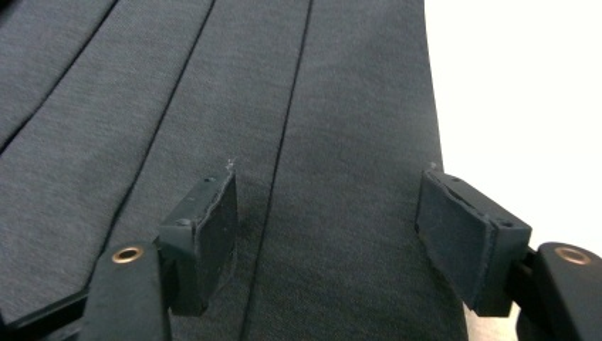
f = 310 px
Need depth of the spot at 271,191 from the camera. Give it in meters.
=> It's about 0.10 m away.
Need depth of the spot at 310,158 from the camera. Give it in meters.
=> It's about 0.11 m away.
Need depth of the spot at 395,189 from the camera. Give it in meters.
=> It's about 0.10 m away.
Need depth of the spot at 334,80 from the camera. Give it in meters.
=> It's about 0.13 m away.
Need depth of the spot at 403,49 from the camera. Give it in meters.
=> It's about 0.14 m away.
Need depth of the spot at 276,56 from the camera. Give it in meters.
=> It's about 0.14 m away.
